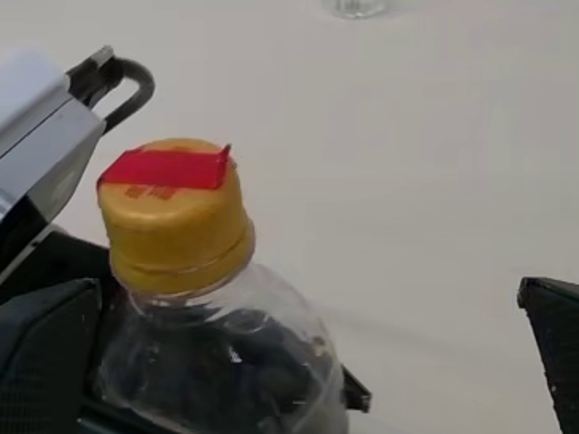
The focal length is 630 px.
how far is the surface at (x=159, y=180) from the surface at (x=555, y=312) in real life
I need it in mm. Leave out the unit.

77

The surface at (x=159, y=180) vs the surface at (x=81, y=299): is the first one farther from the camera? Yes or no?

yes

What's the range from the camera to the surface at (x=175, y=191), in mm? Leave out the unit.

125

